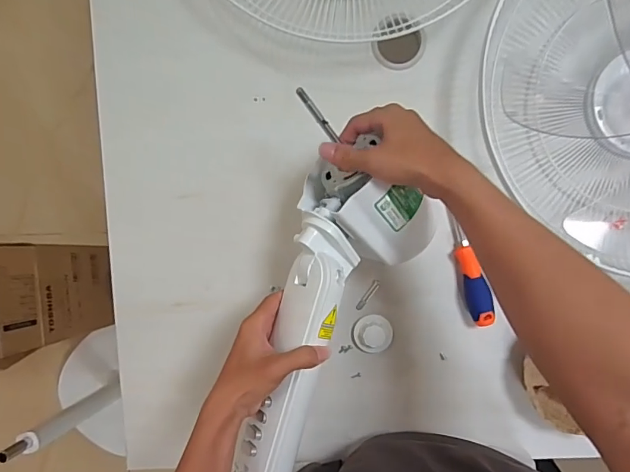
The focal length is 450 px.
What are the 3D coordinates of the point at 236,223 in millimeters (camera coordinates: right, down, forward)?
(-103, -13, 603)

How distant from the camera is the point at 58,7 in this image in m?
1.33

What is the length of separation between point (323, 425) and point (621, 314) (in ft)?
1.34

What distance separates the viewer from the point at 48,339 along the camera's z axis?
0.90m

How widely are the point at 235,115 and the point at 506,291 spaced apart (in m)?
0.41

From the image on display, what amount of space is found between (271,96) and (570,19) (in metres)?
0.37

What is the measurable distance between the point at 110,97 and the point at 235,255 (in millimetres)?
253

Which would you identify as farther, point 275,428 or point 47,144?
point 47,144

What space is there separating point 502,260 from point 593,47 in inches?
15.00

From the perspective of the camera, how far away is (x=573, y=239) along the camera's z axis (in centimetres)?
54.7

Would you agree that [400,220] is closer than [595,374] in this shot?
No

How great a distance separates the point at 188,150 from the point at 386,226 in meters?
0.29

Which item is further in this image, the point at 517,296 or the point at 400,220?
the point at 400,220

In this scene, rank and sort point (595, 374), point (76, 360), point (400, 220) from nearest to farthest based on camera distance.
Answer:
point (595, 374), point (400, 220), point (76, 360)

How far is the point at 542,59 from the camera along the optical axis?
587 mm

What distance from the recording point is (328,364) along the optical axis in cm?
59.6

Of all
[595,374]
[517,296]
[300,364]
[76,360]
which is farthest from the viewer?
[76,360]

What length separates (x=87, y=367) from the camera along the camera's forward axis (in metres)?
1.37

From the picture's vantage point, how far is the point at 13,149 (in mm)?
1411

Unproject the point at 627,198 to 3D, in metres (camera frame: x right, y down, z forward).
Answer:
(0.401, -0.046, 0.578)

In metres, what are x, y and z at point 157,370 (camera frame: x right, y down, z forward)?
(-0.211, 0.183, 0.589)

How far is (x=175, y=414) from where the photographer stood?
1.951ft

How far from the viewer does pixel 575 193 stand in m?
0.58
